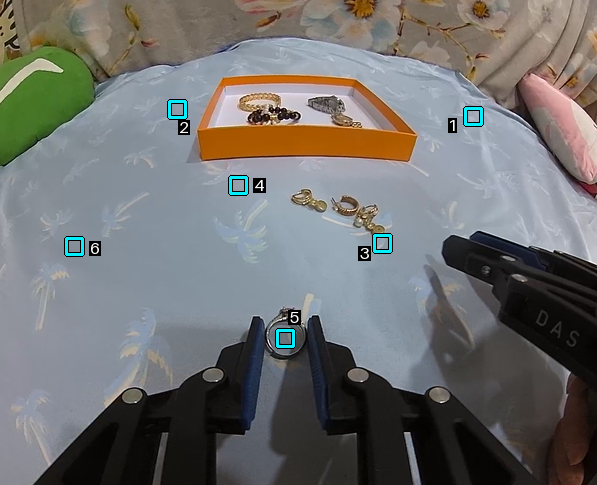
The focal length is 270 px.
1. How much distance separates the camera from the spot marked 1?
Around 15.3 in.
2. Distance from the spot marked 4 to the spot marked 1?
That's roughly 18.3 in.
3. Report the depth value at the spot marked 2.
About 12.5 in.
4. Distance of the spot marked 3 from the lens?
I'd estimate 6.8 in.
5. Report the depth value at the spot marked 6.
Around 5.9 in.
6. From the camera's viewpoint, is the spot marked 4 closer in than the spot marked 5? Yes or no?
No.
